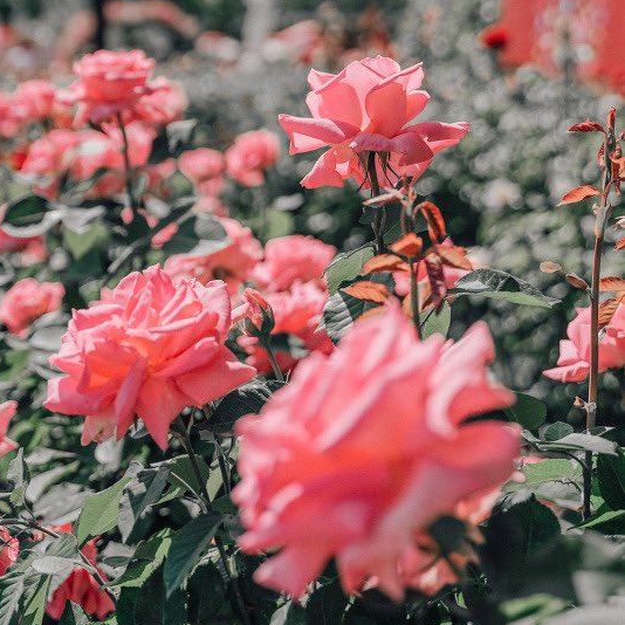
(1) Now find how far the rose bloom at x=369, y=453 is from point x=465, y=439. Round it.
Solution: roughly 4 cm
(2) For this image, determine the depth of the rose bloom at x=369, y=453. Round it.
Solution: roughly 47 cm
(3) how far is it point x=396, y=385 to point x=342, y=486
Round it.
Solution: roughly 4 cm
